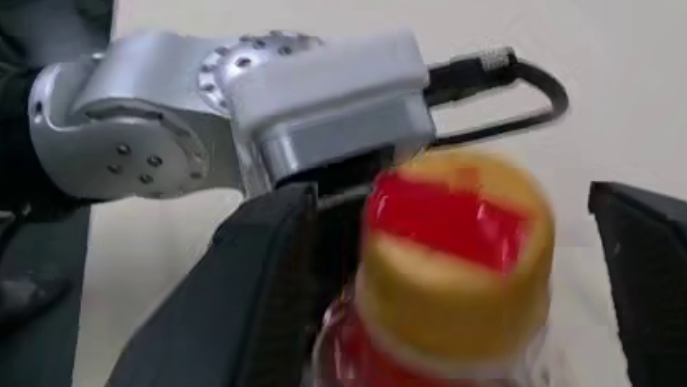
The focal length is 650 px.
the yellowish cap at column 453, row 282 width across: 27mm.
